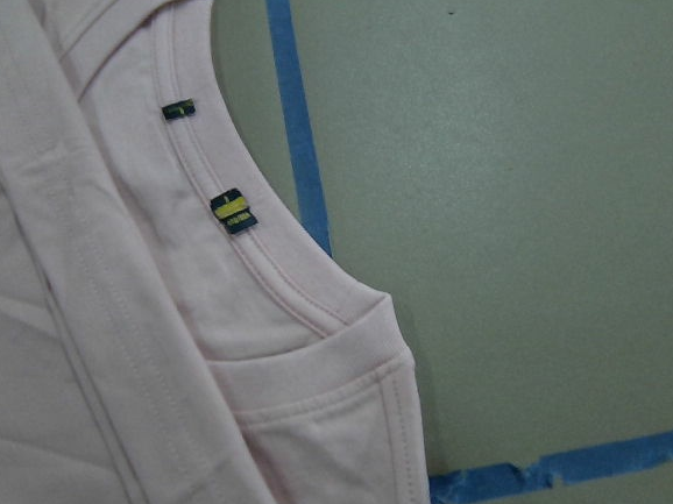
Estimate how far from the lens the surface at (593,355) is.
184mm from the camera.
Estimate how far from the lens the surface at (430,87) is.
222mm from the camera.
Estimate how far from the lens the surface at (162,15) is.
233mm from the camera.
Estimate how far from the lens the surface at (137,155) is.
209mm from the camera.
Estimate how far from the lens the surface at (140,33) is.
229mm from the camera.
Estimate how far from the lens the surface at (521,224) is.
201mm from the camera.
